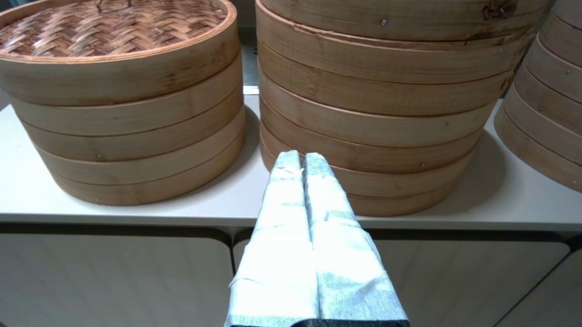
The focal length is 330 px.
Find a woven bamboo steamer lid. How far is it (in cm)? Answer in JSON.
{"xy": [440, 15], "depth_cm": 23.5}
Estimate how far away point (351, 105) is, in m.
0.298
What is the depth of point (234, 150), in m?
0.430
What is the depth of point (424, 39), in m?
0.248
